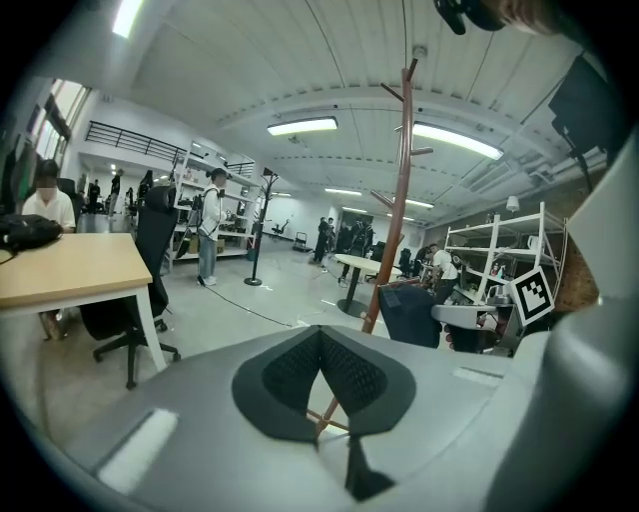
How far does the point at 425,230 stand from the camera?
16.633 feet

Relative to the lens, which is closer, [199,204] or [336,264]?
[199,204]

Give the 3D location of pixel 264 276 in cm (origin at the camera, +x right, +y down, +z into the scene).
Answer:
(-101.6, 41.1, 272.4)

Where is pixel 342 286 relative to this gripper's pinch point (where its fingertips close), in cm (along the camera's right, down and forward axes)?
(51.9, 63.1, 306.2)

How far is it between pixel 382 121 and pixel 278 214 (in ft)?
14.895

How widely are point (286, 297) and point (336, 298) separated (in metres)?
0.864

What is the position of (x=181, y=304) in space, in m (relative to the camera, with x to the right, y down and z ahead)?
(-1.494, 0.545, 1.268)

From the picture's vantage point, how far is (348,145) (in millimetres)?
2639

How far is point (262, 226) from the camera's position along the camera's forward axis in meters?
2.227

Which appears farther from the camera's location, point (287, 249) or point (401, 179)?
point (287, 249)

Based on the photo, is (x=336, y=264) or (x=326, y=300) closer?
(x=326, y=300)

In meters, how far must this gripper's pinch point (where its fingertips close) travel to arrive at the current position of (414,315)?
0.195

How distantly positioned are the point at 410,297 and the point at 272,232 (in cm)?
580.5

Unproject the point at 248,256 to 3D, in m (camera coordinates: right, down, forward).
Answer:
(-1.725, 0.047, 3.518)

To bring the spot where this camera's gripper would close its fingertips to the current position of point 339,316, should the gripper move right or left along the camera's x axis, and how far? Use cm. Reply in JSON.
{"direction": "right", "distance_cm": 27.8}

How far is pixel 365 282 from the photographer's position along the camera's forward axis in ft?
12.576

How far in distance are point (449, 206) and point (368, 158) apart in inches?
136.26

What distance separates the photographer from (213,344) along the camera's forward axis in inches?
38.22

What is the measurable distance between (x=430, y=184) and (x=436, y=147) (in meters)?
1.589

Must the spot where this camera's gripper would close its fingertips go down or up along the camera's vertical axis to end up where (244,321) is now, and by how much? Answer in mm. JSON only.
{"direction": "down", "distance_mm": 631}

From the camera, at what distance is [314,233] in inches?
216.54

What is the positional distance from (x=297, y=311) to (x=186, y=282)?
1.630 m

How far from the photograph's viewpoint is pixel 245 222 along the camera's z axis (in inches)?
146.53

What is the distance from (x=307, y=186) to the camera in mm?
5138

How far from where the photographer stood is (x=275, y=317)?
5.223 ft

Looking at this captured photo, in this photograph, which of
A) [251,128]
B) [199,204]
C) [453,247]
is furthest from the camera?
[453,247]

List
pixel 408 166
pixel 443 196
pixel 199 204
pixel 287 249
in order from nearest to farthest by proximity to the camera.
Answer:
1. pixel 408 166
2. pixel 199 204
3. pixel 443 196
4. pixel 287 249
